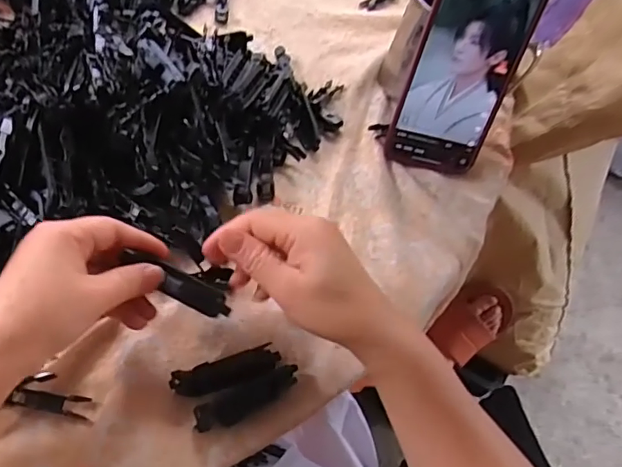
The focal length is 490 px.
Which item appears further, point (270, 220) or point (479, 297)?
point (479, 297)

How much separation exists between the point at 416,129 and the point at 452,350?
45.6 cm

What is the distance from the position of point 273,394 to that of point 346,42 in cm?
37.8

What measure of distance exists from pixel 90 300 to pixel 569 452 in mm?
1140

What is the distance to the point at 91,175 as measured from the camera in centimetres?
34.4

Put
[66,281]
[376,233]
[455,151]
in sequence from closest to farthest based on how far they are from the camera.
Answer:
[66,281] < [376,233] < [455,151]

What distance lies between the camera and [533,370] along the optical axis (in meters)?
0.85

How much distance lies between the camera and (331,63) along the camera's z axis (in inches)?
20.62

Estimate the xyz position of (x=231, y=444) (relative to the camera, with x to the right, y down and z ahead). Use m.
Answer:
(-0.050, 0.134, 0.295)

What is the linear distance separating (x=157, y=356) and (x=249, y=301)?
0.08m

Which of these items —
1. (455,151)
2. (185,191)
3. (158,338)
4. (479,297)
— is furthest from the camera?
(479,297)

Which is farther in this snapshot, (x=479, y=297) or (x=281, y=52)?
(x=479, y=297)

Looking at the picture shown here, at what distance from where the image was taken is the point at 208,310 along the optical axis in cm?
30.0

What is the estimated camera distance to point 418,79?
43.9 cm

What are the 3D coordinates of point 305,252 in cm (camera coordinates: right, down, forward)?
(-0.5, 1.1, 28.5)

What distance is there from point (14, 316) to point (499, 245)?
667mm

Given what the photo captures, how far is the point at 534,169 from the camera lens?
0.72 meters

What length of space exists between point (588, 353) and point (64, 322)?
1244 millimetres

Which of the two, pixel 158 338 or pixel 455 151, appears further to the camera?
pixel 455 151

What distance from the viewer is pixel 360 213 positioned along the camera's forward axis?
1.382ft

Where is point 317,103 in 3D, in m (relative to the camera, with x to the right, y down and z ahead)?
(0.002, -0.113, 0.467)

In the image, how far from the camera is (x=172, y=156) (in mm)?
367

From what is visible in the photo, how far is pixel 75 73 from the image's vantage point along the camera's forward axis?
0.35 m
